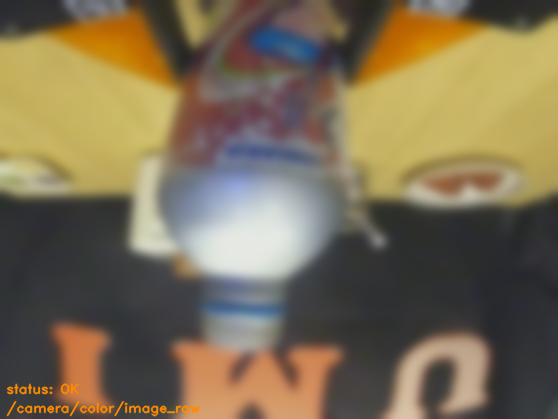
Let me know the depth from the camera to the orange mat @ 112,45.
~9.8 centimeters
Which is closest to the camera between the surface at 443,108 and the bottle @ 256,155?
the bottle @ 256,155
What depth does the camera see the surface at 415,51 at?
~10.8 centimeters
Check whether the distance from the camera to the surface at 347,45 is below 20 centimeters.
yes
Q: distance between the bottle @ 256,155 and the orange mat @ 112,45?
~6.7 centimeters
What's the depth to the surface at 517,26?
~7.1 centimeters
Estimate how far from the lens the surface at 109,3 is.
~6.7 centimeters
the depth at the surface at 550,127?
~31.6 centimeters
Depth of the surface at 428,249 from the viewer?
~75.8 centimeters
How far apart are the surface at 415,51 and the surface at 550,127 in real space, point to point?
~33.9 centimeters
